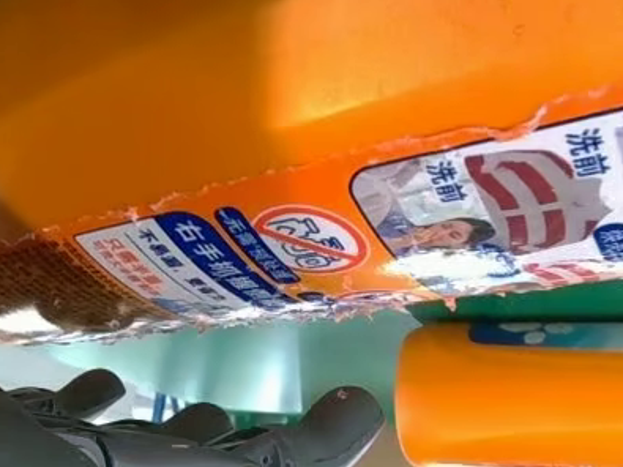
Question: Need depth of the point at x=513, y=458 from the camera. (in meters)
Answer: approx. 0.324 m

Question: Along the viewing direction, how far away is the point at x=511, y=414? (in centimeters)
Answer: approx. 31.8 cm

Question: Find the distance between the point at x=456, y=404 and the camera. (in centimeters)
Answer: approx. 32.8 cm

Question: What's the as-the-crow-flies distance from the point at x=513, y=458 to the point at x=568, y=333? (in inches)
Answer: approx. 2.4 in

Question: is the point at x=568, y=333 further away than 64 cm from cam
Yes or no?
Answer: no

